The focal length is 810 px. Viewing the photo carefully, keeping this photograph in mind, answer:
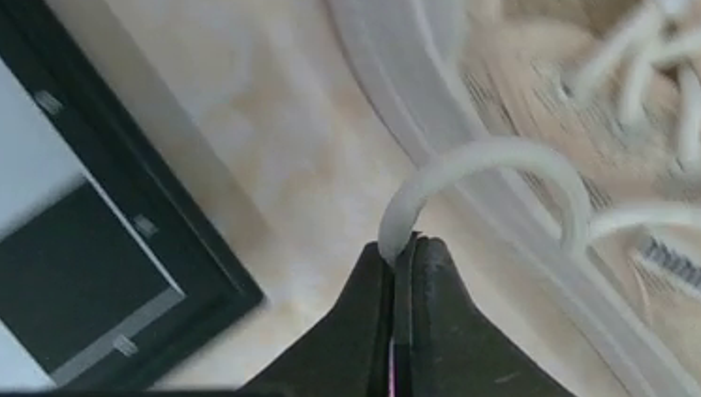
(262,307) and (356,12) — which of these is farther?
(262,307)

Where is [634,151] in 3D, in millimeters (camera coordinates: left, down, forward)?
(-65, -11, 182)

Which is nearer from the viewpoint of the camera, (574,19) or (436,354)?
(436,354)

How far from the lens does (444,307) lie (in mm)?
107

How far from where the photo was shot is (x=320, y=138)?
223 mm

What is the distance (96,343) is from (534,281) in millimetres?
123

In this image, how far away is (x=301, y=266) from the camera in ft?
0.745

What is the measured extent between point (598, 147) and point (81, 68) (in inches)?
4.73

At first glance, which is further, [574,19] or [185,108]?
[185,108]

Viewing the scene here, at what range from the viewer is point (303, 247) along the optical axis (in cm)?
22.6

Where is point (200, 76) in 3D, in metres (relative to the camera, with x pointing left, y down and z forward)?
(0.039, -0.032, 0.214)

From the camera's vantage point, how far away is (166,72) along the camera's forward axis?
0.212 m

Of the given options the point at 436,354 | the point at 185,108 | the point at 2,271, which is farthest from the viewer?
the point at 185,108

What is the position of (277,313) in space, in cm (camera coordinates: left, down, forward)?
(2.0, 3.1, 22.8)

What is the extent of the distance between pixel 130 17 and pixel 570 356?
0.526ft

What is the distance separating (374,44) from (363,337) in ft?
0.370

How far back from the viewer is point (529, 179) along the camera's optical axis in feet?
0.617

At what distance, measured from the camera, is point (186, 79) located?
8.41 inches

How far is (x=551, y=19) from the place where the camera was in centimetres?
19.2

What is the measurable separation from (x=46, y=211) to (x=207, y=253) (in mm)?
38

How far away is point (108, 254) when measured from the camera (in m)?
0.196

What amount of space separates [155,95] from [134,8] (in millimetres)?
22

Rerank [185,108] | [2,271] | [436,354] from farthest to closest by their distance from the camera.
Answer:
[185,108]
[2,271]
[436,354]
